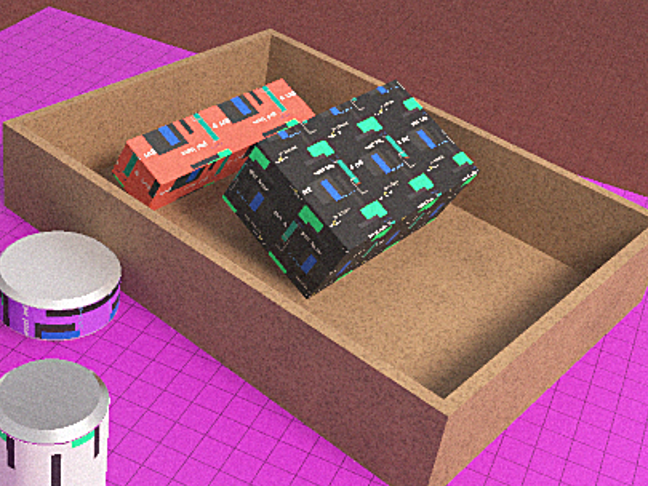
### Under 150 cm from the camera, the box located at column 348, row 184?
yes

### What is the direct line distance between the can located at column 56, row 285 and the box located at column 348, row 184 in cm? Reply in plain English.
The Euclidean distance from the can located at column 56, row 285 to the box located at column 348, row 184 measures 21.5 cm.

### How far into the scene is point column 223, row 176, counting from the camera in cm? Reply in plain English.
The depth of point column 223, row 176 is 87.1 cm.

